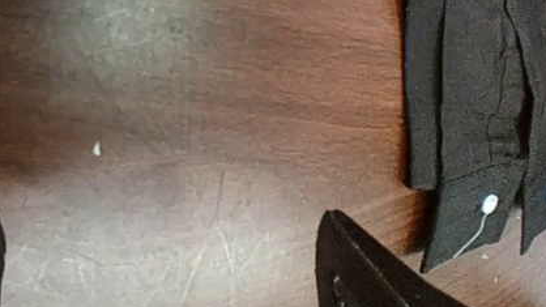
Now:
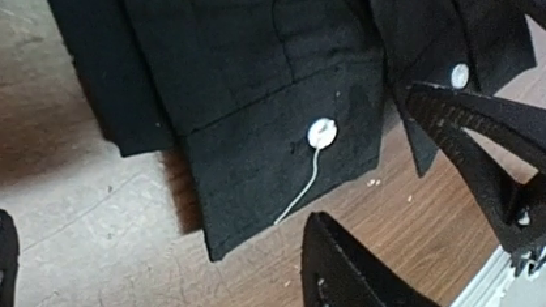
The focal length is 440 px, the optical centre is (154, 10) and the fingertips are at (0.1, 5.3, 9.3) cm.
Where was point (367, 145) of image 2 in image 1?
[502, 222]
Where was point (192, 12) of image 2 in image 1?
[464, 110]
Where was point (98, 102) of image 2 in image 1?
[412, 151]
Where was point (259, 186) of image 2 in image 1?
[456, 229]
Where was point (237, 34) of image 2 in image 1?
[475, 129]
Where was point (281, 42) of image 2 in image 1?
[489, 141]
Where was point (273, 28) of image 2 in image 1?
[486, 130]
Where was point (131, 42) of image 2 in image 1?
[437, 119]
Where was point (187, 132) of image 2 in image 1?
[445, 181]
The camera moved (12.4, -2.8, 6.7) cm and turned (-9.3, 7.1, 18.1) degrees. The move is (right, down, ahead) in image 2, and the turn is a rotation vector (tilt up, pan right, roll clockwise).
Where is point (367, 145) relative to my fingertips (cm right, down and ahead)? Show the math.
Same point in image 1: (502, 222)
Lens distortion: too large to triangulate
Estimated depth ≈ 16.4 cm
Right of the camera ≈ 9.0 cm
Down from the camera ≈ 5.7 cm
From the fingertips = (right, down, depth) - fingertips = (9.0, 5.7, 16.4) - (0.1, 5.3, 9.3) = (8.9, 0.4, 7.1) cm
Is that point where the fingertips would close? no
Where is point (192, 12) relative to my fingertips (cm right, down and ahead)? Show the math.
Same point in image 1: (464, 110)
Lens distortion: too large to triangulate
Estimated depth ≈ 13.3 cm
Right of the camera = (x - centre x) * depth / focal length = (192 - 154) * 13.3 / 440 = 1.1 cm
Down from the camera = (y - centre y) * depth / focal length = (12 - 10) * 13.3 / 440 = 0.1 cm
From the fingertips = (right, down, depth) - fingertips = (1.1, 0.1, 13.3) - (0.1, 5.3, 9.3) = (1.0, -5.2, 4.0) cm
Is that point where the fingertips would close? no
